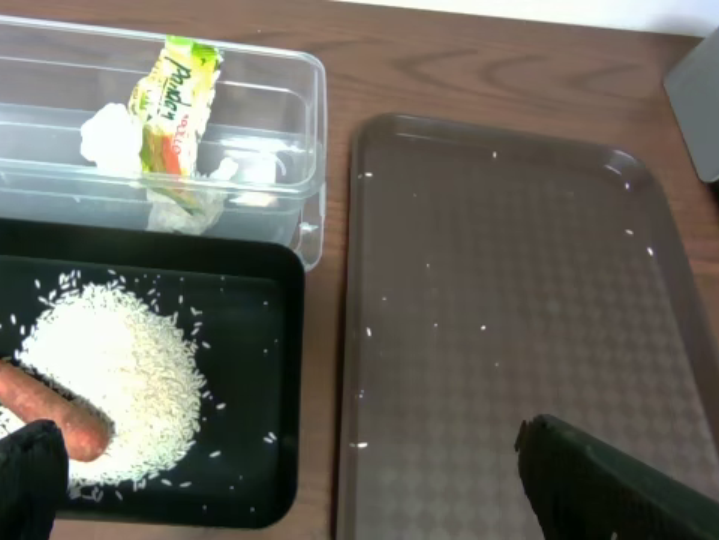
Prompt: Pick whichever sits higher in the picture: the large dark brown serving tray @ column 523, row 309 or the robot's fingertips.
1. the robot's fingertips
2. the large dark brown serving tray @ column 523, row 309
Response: 2.

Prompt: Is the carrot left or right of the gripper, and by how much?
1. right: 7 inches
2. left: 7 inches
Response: 2.

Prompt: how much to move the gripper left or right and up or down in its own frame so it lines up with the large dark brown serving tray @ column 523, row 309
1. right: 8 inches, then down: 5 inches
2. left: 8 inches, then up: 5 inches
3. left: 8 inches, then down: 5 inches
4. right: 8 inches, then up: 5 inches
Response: 1.

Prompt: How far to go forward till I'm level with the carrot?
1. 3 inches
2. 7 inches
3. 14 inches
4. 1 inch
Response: 2.

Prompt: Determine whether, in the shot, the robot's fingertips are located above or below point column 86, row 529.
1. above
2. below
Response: 1.

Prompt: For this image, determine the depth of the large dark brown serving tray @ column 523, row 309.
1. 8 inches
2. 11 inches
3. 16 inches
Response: 3.

